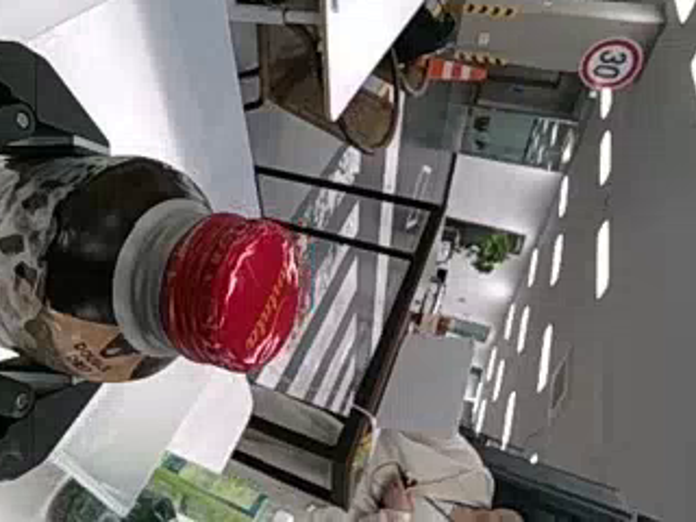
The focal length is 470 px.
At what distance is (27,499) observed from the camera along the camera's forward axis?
0.385 metres

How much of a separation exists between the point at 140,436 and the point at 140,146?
0.253 m

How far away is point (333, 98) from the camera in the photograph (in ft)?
3.757

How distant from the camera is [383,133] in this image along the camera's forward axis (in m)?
1.580

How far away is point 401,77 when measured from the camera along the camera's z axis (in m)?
1.760

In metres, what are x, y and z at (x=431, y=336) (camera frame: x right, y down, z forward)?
(0.274, 0.250, 1.594)

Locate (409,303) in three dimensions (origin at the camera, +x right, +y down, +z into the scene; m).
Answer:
(0.204, 0.143, 1.609)

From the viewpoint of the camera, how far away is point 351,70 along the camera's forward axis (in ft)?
3.925

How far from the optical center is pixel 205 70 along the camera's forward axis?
367mm

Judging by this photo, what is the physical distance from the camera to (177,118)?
410 mm

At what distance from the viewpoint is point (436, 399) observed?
4.692ft

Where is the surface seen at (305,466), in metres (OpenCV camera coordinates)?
(-0.141, 0.674, 1.532)

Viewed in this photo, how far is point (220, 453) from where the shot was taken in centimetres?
76.7
